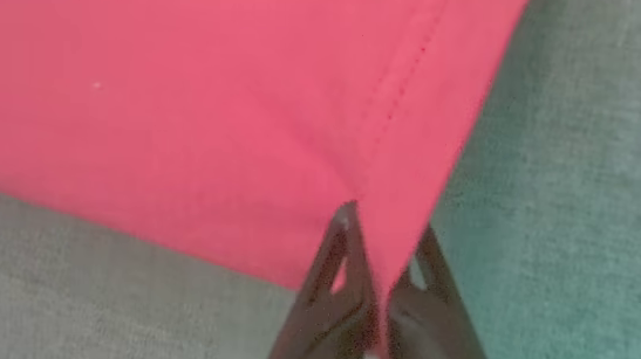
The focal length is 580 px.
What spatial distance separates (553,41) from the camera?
0.127 metres

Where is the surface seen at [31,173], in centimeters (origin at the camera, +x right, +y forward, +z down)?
(-7.5, 15.6, -0.2)

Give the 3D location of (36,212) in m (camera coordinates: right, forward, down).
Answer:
(-0.082, 0.175, 0.009)

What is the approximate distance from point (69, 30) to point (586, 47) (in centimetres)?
13.2

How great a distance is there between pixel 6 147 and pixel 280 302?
0.275 ft

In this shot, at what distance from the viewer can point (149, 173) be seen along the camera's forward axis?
14.3cm

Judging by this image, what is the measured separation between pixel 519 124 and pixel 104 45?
0.353ft

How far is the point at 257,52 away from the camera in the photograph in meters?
0.143

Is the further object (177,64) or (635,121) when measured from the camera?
(177,64)

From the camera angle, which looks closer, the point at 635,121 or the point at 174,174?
the point at 635,121

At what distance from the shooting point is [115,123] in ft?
0.490

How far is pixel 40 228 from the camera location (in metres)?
0.174

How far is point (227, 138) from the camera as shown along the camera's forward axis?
0.449ft

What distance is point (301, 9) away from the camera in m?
0.142

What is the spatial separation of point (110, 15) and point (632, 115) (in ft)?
0.433

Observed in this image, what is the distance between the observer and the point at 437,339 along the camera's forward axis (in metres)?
0.071

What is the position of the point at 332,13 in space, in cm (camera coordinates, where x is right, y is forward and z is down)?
(0.3, 13.7, -4.0)

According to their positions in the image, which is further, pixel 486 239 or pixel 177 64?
pixel 177 64

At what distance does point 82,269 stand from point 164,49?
6.6cm

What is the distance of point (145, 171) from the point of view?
0.470 feet

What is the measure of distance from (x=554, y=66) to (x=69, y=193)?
0.122 metres
